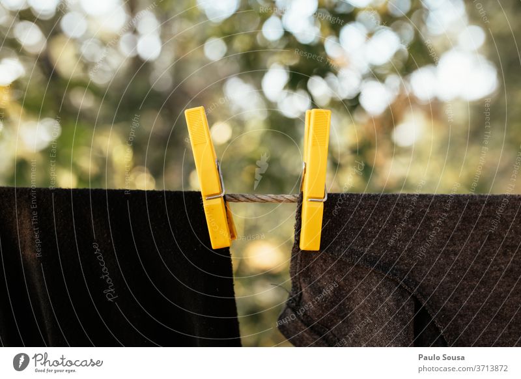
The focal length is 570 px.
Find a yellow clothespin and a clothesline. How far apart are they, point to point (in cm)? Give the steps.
Yellow clothespin: pixel (210, 180), depth: about 29.2 cm
Clothesline: pixel (260, 198), depth: about 29.9 cm
Offset across the image: about 2.7 cm
Depth offset = 29.9 - 29.2 = 0.7 cm
Straight-line distance = sqrt(offset across the image^2 + depth offset^2) = sqrt(2.7^2 + 0.7^2) = 2.8 cm
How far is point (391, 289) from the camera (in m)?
0.318
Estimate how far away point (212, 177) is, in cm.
29.2
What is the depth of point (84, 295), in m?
0.335
